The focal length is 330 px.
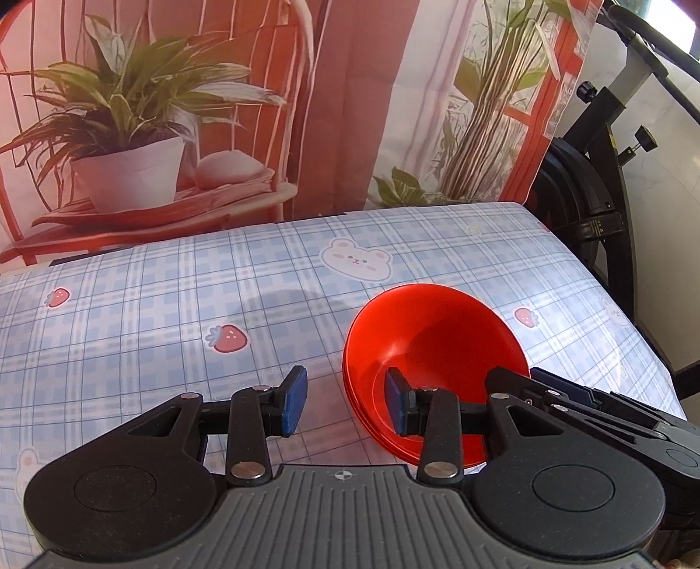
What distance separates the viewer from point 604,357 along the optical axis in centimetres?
26.1

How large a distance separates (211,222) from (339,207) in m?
0.187

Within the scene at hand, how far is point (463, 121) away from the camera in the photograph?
413 mm

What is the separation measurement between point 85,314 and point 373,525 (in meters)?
0.267

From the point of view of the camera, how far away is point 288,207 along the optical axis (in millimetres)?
436

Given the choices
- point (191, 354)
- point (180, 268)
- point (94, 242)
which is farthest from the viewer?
point (94, 242)

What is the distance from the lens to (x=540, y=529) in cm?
3.7

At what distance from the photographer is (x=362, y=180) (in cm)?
45.0

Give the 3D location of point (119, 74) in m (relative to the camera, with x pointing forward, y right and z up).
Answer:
(0.200, -0.215, 0.206)

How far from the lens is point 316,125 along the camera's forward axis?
1.163 ft

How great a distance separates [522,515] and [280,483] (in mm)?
45

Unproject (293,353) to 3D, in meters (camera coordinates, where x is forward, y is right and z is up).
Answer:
(0.219, -0.036, -0.041)

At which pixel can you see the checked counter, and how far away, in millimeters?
[175,307], 225 millimeters

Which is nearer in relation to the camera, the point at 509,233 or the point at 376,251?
the point at 376,251

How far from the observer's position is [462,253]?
0.323 m

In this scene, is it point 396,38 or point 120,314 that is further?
point 396,38

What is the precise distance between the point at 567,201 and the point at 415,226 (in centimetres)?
49.3

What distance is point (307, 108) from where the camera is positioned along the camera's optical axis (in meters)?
0.329
